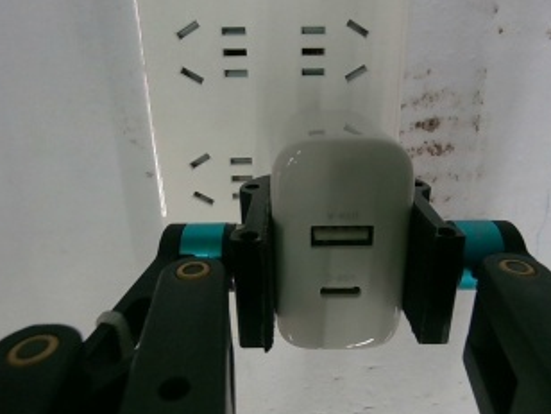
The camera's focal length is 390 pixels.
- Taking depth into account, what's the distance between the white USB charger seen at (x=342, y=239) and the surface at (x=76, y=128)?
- The distance of the white USB charger seen at (x=342, y=239) from the surface at (x=76, y=128) is about 128 millimeters.
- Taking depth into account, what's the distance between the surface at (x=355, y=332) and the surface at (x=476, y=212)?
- The distance of the surface at (x=355, y=332) from the surface at (x=476, y=212) is about 110 millimeters.
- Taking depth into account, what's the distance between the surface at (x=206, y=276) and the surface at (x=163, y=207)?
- The distance of the surface at (x=206, y=276) from the surface at (x=163, y=207) is about 78 millimeters.
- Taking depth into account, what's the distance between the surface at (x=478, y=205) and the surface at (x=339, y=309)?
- The distance of the surface at (x=478, y=205) from the surface at (x=339, y=309) is about 113 millimeters.
